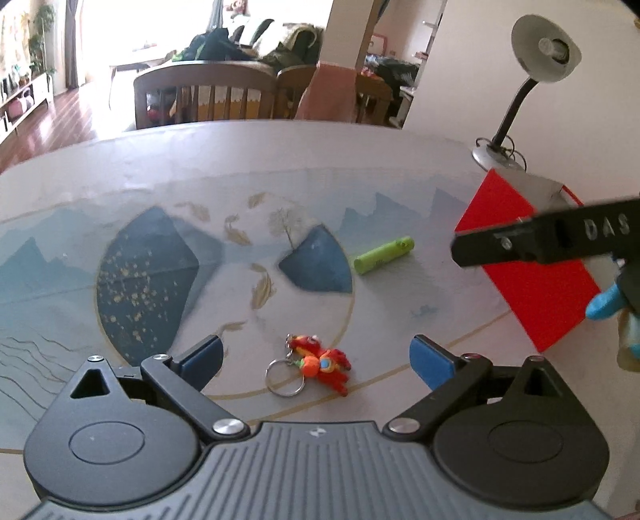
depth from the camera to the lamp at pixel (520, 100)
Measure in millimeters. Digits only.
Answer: 516
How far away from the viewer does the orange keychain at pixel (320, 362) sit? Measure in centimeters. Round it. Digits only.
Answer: 20
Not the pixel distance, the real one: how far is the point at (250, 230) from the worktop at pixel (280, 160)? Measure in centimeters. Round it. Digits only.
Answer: 16
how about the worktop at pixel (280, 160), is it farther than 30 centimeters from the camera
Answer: Yes
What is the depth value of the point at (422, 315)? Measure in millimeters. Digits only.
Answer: 273
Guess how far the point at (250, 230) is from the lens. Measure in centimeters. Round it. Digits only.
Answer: 30
